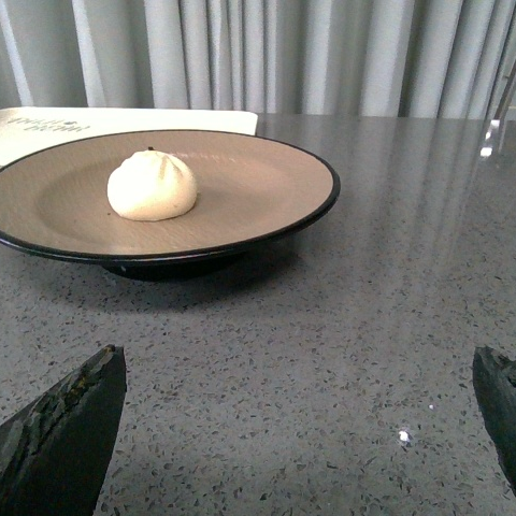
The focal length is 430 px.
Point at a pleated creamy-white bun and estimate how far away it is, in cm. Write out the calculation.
Position in the image: (153, 187)
Edges: (108, 185), (197, 185)
Size in pixels = 197 - 108 = 89 px
Physical size ≈ 5.7 cm
Distance = focal length · physical size / size in pixels = 430 · 5.7 / 89 = 27.5 cm
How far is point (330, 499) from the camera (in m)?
0.145
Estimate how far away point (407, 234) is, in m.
0.321
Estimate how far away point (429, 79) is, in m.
0.667
